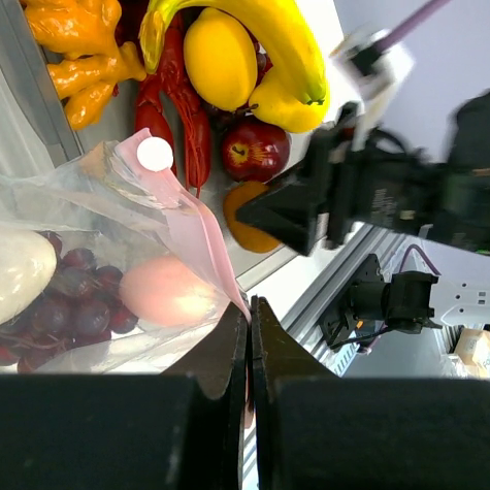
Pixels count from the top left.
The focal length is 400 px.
[request] Does the lemon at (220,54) span more than 4 centimeters in width? Reply YES or NO.
[reply] YES.
[request] which way does the banana move in the image to get to the red apple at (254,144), up or down?
[reply] Down.
[request] In camera terms, the target is the lemon at (220,54): what left/right, up/down and forward/back move should the banana at (274,21) make to get there? Round it.
[reply] 5 centimeters left; 1 centimeter down; 3 centimeters forward.
